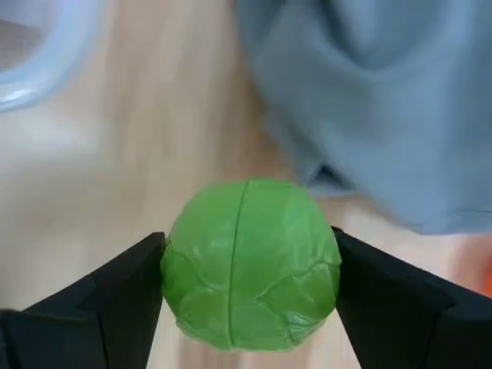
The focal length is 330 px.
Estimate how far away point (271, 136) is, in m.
0.160
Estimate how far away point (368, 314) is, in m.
0.080
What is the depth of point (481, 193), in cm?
16.1
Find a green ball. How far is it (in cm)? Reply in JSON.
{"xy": [251, 261], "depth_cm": 7.9}
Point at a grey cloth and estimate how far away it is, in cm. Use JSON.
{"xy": [397, 78], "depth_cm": 11.4}
